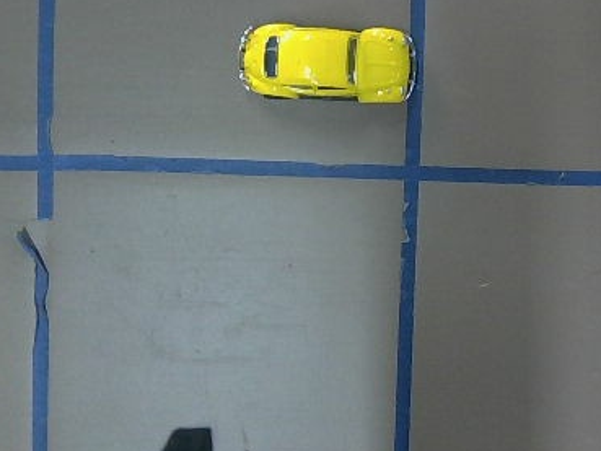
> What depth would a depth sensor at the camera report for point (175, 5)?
0.499m
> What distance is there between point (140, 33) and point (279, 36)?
0.100m
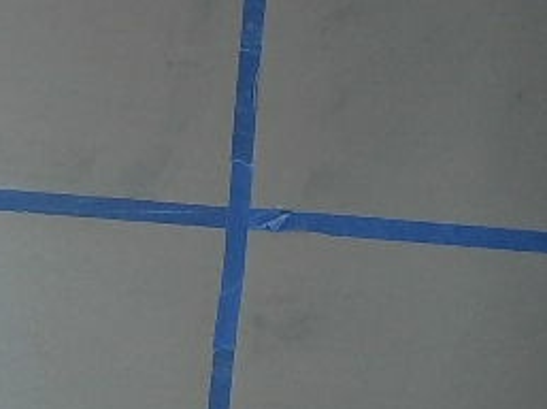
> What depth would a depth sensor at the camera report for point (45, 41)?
0.443m
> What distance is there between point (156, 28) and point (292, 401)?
0.187m
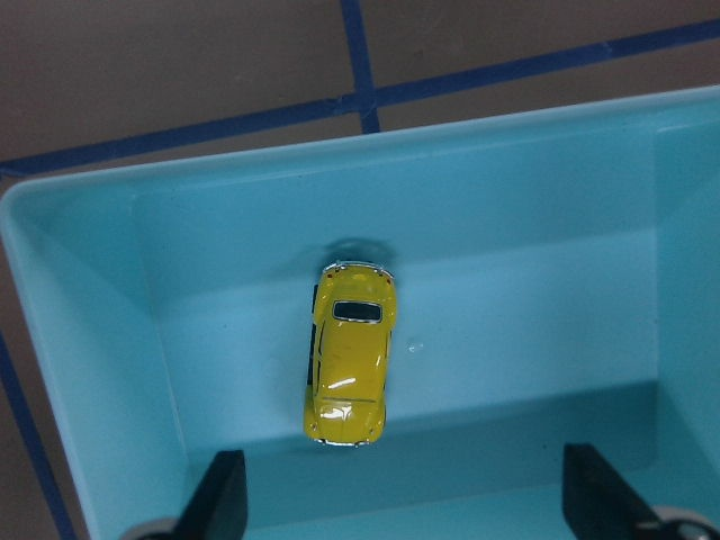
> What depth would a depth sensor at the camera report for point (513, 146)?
0.295m
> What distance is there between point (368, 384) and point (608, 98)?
0.209m
